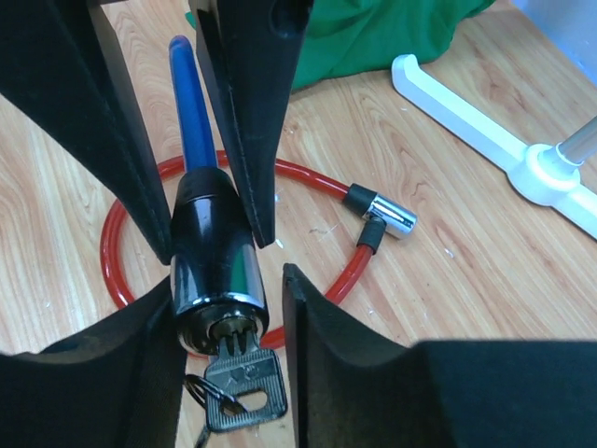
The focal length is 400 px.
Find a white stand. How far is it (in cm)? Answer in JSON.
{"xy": [537, 165], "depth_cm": 37.8}
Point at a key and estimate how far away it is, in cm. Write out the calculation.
Location: (243, 372)
Opposite edges: (214, 385), (281, 373)
Apparent size = sqrt((281 - 214)**2 + (385 - 373)**2) = 68 px
Real size ~ 1.5 cm
Distance from the camera = focal length * real size / apparent size = 400 * 1.5 / 68 = 8.8 cm
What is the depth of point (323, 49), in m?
0.39
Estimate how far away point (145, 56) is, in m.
0.39
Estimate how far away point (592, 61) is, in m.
0.51
